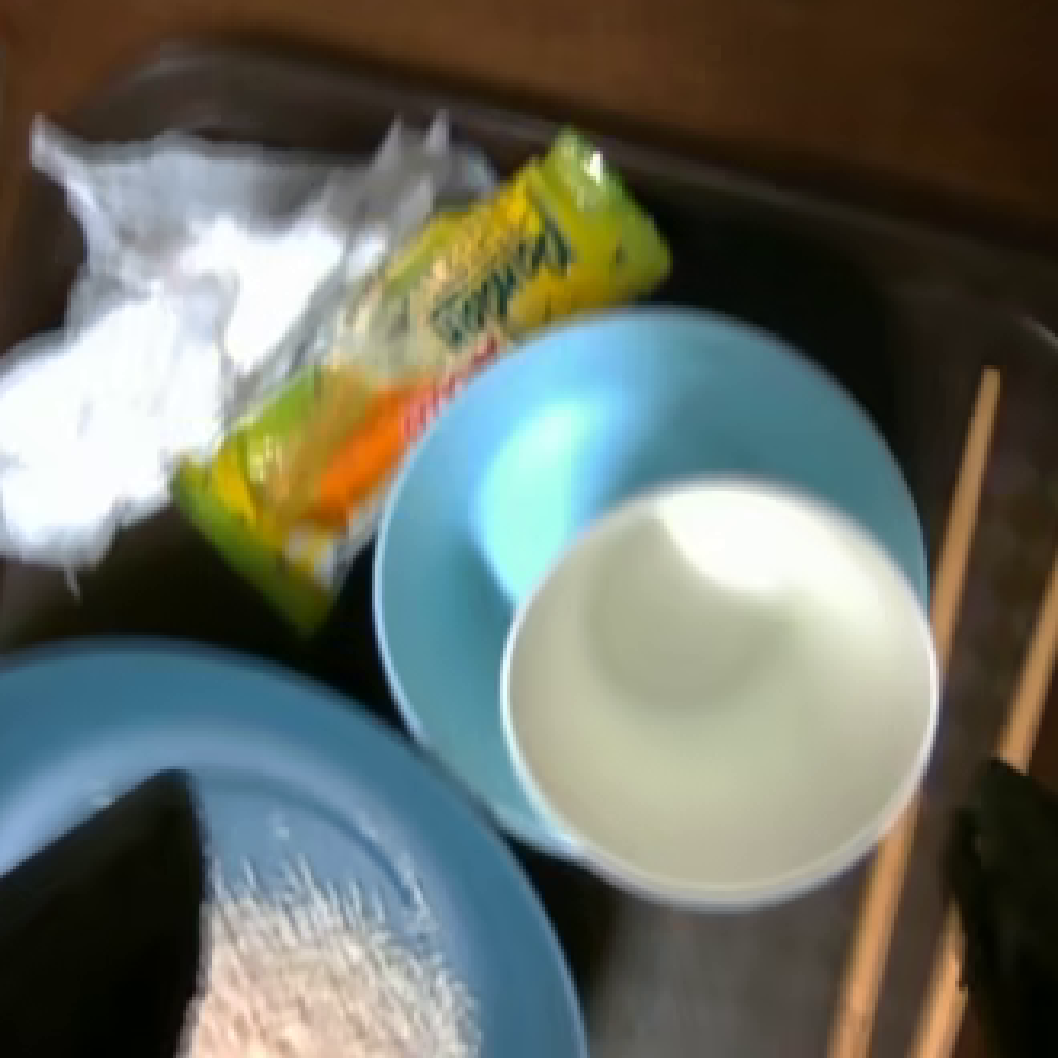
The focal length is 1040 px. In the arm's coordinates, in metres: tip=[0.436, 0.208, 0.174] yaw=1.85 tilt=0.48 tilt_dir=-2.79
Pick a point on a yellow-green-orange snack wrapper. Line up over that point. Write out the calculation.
Yellow-green-orange snack wrapper: pixel (546, 254)
Where the gripper would land: (584, 683)
Gap right in the picture ≈ -0.011 m
Gap up in the picture ≈ 0.098 m
Picture right, in the arm's axes = (cos(yaw), sin(yaw)) = (cos(1.85), sin(1.85)) = (-0.276, 0.961)
Picture up, in the arm's axes = (-sin(yaw), cos(yaw)) = (-0.961, -0.276)
Move = gap right × picture right + gap up × picture up = -0.011 × (-0.276, 0.961) + 0.098 × (-0.961, -0.276) = (-0.091, -0.038) m
New position = tip + move = (0.436, 0.208) + (-0.091, -0.038) = (0.345, 0.170) m
Distance to move = √((-0.091)² + (-0.038)²) = 0.099 m
Already lined up (within 0.02 m)? 0.099 ≥ 0.02, so no
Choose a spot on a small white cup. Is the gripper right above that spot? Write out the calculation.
Small white cup: pixel (652, 742)
Where the gripper would land: (584, 683)
Gap right in the picture ≈ 0.013 m
Gap up in the picture ≈ -0.013 m
Picture right, in the arm's axes = (cos(yaw), sin(yaw)) = (cos(1.85), sin(1.85)) = (-0.276, 0.961)
Picture up, in the arm's axes = (-sin(yaw), cos(yaw)) = (-0.961, -0.276)
Move = gap right × picture right + gap up × picture up = 0.013 × (-0.276, 0.961) + (-0.013) × (-0.961, -0.276) = (0.009, 0.016) m
New position = tip + move = (0.436, 0.208) + (0.009, 0.016) = (0.445, 0.224) m
Distance to move = √(0.009² + 0.016²) = 0.018 m
Lined up (within 0.02 m)? 0.018 < 0.02, so yes
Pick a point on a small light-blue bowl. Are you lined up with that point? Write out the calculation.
Small light-blue bowl: pixel (652, 399)
Where the gripper would land: (584, 683)
Gap right in the picture ≈ 0.015 m
Gap up in the picture ≈ 0.058 m
Picture right, in the arm's axes = (cos(yaw), sin(yaw)) = (cos(1.85), sin(1.85)) = (-0.276, 0.961)
Picture up, in the arm's axes = (-sin(yaw), cos(yaw)) = (-0.961, -0.276)
Move = gap right × picture right + gap up × picture up = 0.015 × (-0.276, 0.961) + 0.058 × (-0.961, -0.276) = (-0.060, -0.002) m
New position = tip + move = (0.436, 0.208) + (-0.060, -0.002) = (0.376, 0.206) m
Distance to move = √((-0.060)² + (-0.002)²) = 0.060 m
Lined up (within 0.02 m)? 0.060 ≥ 0.02, so no
